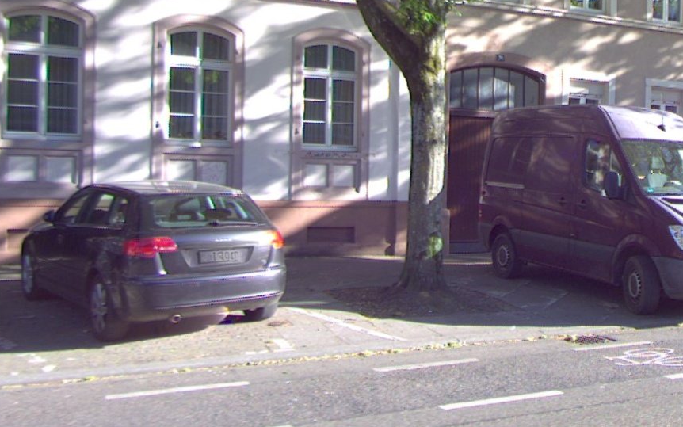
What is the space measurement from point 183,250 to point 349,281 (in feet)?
12.9

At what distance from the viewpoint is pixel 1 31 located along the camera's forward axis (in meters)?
13.0

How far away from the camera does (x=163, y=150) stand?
13532 mm

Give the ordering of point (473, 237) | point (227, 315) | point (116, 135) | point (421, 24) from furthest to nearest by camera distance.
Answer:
point (473, 237) → point (116, 135) → point (421, 24) → point (227, 315)

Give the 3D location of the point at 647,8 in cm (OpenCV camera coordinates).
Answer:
(667, -435, 1610)

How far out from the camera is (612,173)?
9.13 metres

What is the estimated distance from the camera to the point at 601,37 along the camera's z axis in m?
15.8

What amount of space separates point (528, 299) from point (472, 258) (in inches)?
154

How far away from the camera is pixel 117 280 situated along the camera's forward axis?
301 inches

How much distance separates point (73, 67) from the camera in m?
13.3

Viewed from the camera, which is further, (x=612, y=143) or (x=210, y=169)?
(x=210, y=169)

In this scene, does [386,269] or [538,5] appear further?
[538,5]

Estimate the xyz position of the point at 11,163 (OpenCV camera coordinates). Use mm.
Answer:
(-4787, -747, 12993)

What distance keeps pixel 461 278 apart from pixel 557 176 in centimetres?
211

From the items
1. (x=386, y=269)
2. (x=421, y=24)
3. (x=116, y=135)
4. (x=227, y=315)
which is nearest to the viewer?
(x=227, y=315)

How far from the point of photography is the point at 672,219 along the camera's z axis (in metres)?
8.44

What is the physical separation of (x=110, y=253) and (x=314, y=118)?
24.2 ft

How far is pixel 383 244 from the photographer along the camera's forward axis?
47.7ft

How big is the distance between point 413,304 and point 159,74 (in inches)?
254

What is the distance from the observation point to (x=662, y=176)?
10623 mm

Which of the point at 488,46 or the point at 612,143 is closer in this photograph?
the point at 612,143

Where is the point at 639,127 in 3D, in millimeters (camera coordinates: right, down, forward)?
(3877, -1081, 9692)

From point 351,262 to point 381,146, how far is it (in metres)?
2.47
